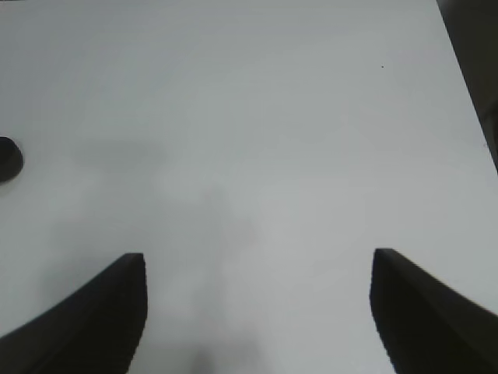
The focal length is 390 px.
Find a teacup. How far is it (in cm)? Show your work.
Position in the image: (9, 160)
Endpoints: (12, 139), (12, 179)
Size in the image = 179 - 139 = 40 px
Physical size ≈ 3.9 cm
Depth = focal length * physical size / size in the image = 390 * 3.9 / 40 = 38.0 cm
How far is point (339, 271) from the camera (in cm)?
34.1
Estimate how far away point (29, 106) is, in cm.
43.3
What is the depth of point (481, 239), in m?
0.358
